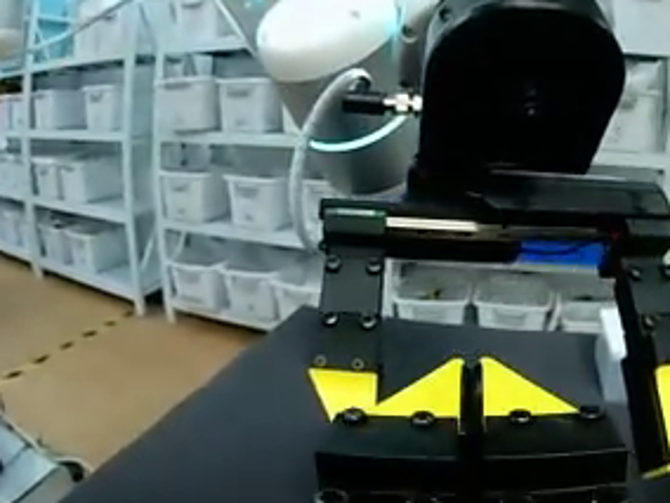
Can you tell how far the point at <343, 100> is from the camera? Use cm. about 22.3 cm
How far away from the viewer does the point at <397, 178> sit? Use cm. about 38.6 cm
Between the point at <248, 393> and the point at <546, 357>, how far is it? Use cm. about 36.9 cm
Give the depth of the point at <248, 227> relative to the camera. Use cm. about 223.6 cm
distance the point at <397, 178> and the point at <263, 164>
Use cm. about 230.5 cm
